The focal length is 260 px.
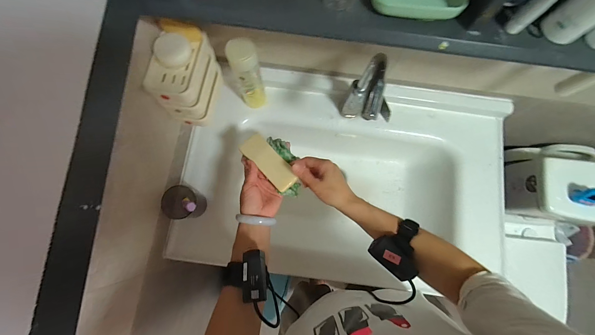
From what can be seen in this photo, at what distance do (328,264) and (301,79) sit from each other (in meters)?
0.469

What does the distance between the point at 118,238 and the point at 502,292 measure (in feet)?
1.864

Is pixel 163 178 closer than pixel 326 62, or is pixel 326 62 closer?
pixel 163 178

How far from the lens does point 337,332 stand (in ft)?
1.209

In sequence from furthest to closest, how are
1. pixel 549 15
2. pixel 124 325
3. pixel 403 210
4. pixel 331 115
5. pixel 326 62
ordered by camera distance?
pixel 403 210
pixel 331 115
pixel 326 62
pixel 124 325
pixel 549 15

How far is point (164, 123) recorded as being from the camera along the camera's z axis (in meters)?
0.539

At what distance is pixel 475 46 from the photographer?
1.196 feet

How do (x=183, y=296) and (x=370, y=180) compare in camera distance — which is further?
(x=370, y=180)

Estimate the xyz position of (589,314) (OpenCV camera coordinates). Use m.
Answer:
(1.590, 0.799, 1.406)

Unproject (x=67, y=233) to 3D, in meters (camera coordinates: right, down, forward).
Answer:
(-0.227, 0.066, 0.254)

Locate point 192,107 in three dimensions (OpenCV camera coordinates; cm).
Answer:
(-20.6, -11.8, 50.6)

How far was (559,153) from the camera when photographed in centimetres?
86.0

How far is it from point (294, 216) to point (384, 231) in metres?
0.464

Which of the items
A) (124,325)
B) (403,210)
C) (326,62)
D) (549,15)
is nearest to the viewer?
(549,15)

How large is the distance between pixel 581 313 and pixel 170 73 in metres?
2.250

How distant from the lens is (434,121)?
2.305 ft

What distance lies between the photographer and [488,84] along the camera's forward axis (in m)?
0.617

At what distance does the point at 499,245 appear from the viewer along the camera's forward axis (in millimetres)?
626

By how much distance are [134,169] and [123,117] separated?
0.312 ft

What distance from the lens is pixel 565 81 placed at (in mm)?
462

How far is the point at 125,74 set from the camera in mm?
335

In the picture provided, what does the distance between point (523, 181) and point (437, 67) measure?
47.4 centimetres

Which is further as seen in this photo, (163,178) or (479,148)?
(479,148)
